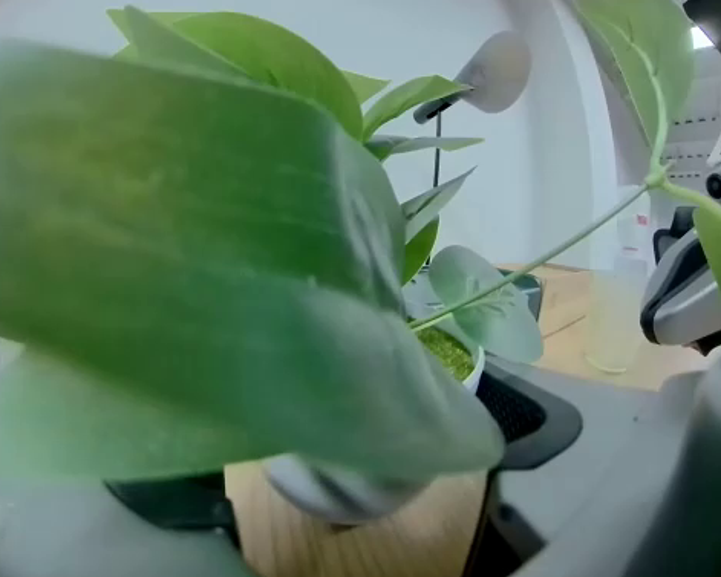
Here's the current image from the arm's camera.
> Going by depth from the camera, is point (411, 161) the nearer one relative to point (554, 167)?
yes
> Estimate the camera's range to point (455, 170). Answer in mm.
719 mm
> How much distance lies between point (521, 132) and point (455, 170), point to point? Answer in mm.
513 mm
> how far away is point (544, 195) from the camera in this shot
Answer in mm.
934 mm
> I want to know how far point (447, 55) is from the camera. Answer in mm.
595 mm
> From where this photo was taken, how far away is point (521, 132)? Answer in mm.
802 mm
> Find the depth of point (542, 306). Answer in mm.
239 mm
